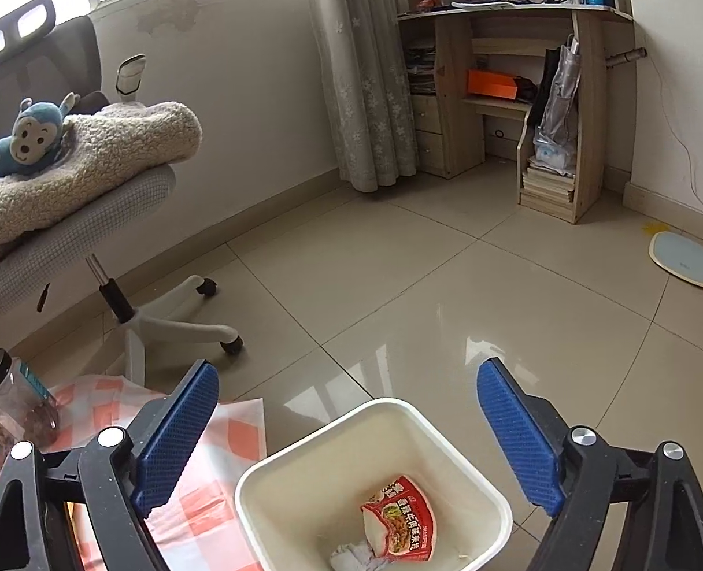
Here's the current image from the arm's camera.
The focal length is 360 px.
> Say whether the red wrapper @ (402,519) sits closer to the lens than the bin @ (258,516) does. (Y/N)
N
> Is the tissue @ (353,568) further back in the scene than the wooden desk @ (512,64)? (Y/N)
N
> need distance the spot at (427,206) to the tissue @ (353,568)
118.1 centimeters
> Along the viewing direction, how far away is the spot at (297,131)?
138.6 centimeters
